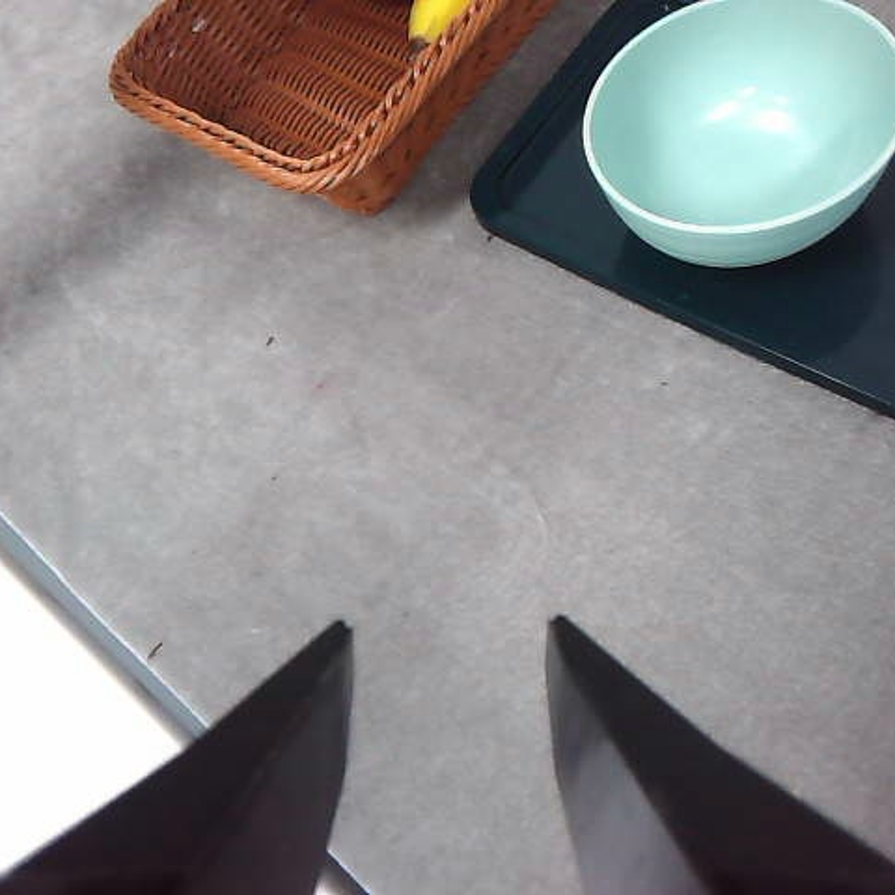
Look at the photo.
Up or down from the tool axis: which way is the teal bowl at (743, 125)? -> Move the gripper up.
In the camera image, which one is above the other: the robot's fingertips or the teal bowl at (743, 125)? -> In the camera image, the teal bowl at (743, 125) is above the robot's fingertips.
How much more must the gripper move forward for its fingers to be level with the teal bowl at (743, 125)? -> The teal bowl at (743, 125): 30 centimetres.
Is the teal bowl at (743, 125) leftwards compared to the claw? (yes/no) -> No.
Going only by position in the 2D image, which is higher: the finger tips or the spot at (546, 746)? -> The finger tips are higher in the 2D image.
